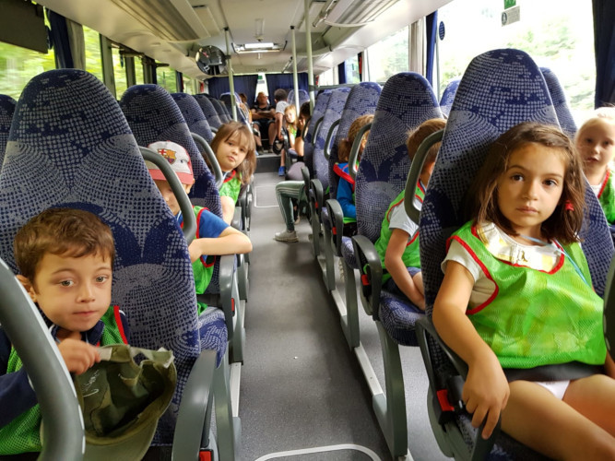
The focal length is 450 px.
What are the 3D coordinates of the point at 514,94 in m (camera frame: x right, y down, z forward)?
(0.54, -0.35, 1.18)

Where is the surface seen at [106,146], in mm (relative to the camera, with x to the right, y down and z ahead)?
(-465, -195, 1050)

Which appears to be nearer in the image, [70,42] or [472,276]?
[472,276]

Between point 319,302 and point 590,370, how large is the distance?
2.15 metres

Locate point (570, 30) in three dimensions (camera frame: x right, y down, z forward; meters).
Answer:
(1.70, -1.30, 2.94)

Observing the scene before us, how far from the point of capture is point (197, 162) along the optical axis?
6.71ft

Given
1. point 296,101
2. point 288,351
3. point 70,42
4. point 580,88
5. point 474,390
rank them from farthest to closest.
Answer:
point 296,101 → point 70,42 → point 580,88 → point 288,351 → point 474,390

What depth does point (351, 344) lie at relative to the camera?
2396 mm

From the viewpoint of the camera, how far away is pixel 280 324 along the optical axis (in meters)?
2.79

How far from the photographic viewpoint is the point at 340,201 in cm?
276

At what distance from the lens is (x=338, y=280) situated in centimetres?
343

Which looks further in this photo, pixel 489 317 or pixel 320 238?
pixel 320 238

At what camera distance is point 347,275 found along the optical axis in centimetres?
234

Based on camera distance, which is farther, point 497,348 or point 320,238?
point 320,238

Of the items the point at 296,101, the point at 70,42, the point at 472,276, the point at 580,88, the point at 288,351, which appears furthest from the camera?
the point at 296,101

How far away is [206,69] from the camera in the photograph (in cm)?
675

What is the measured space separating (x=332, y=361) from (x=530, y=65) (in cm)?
167

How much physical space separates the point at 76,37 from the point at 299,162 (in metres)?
2.50

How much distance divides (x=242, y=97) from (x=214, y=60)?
14.3 ft

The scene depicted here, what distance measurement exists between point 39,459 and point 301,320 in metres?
2.43

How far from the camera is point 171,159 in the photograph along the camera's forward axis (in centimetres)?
171

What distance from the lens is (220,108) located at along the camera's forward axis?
6.27m

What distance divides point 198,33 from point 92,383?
5.68 metres
